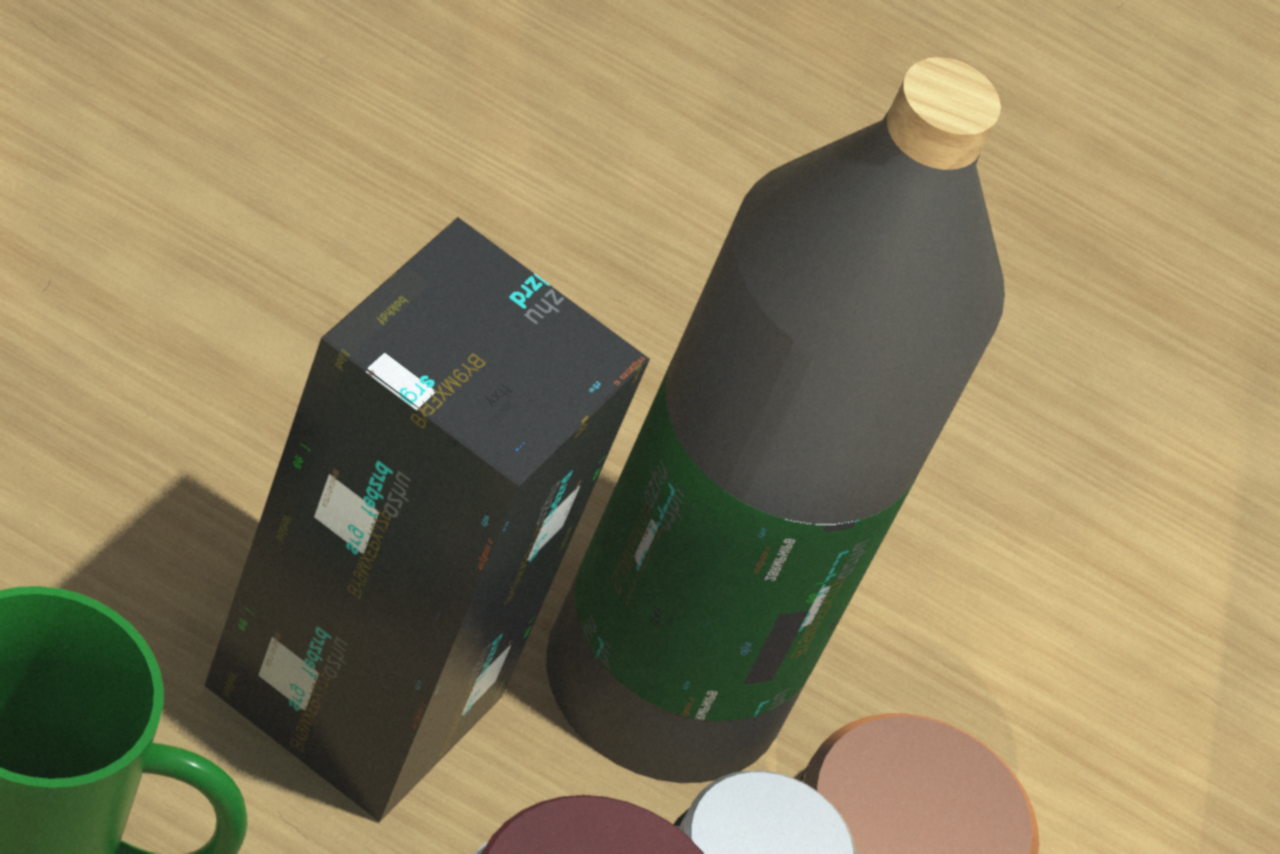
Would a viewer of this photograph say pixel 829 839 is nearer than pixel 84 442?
Yes

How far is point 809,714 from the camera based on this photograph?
1.440 meters

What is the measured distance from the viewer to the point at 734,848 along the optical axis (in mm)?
1260

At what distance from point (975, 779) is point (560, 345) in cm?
24.8

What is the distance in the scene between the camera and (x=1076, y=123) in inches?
65.28

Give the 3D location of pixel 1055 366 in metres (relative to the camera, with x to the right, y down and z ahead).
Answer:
(0.161, -0.023, 1.573)

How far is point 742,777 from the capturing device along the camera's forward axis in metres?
1.278

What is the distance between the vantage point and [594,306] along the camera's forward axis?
5.014ft

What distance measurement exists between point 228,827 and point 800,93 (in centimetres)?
48.2

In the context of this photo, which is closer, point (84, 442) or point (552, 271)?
point (84, 442)

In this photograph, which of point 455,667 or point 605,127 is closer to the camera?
point 455,667

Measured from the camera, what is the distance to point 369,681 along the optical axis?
4.330ft

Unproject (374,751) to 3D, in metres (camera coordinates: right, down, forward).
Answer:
(-0.087, 0.107, 1.341)

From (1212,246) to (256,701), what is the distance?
479mm

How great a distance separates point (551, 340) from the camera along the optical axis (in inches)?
49.39

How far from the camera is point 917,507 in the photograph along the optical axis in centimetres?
151.1

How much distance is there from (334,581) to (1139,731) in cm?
33.5
